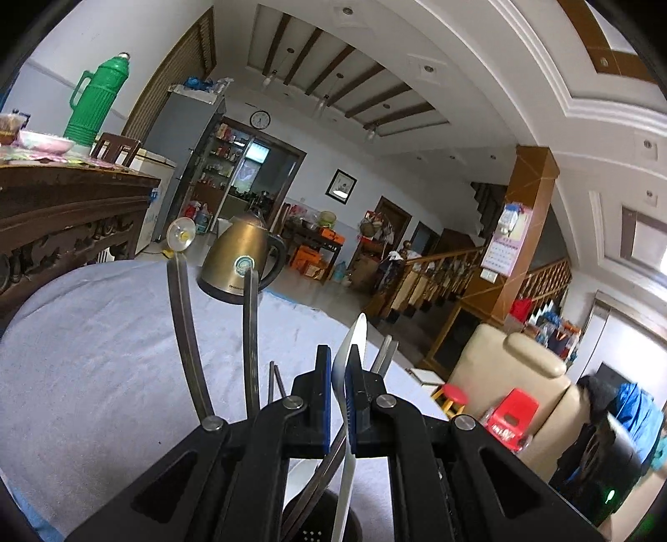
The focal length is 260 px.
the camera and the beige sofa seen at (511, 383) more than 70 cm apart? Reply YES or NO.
YES
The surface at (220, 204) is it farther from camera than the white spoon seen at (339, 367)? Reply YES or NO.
YES
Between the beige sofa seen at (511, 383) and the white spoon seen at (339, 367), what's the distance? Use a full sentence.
distance from the beige sofa seen at (511, 383) to the white spoon seen at (339, 367) is roughly 189 cm
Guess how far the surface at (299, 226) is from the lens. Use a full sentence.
From the lens, the surface at (299, 226) is about 415 cm away.
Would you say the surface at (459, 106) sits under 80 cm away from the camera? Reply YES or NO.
NO
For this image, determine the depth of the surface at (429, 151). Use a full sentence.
Seen from the camera, the surface at (429, 151) lies at a depth of 387 cm.
